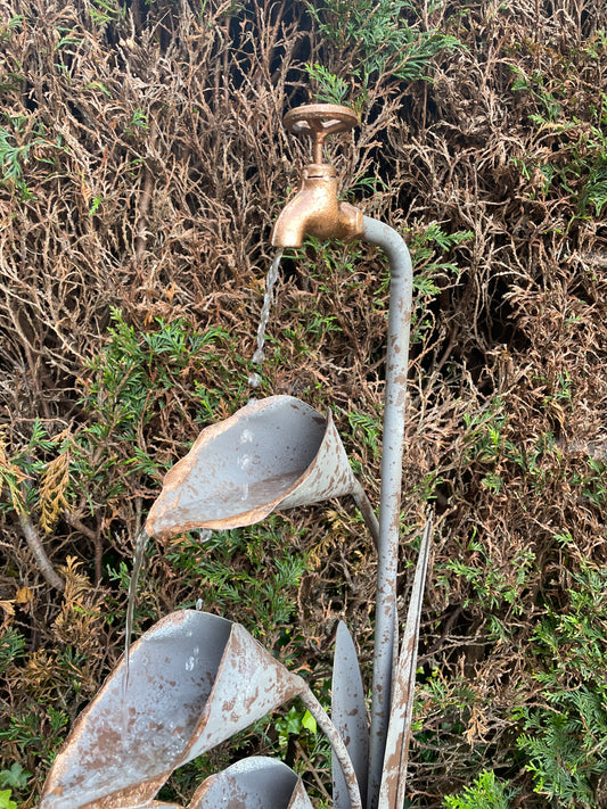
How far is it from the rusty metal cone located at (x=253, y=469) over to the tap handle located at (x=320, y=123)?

about 34.0 cm

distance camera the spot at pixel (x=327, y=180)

about 73.3 cm

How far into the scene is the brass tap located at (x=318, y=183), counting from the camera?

about 73.0 cm

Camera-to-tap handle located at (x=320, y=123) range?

about 72.4 cm

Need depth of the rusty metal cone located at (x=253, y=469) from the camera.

about 77.7 cm

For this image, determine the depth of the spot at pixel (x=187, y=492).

about 71.5 cm

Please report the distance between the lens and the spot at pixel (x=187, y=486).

about 71.8 cm

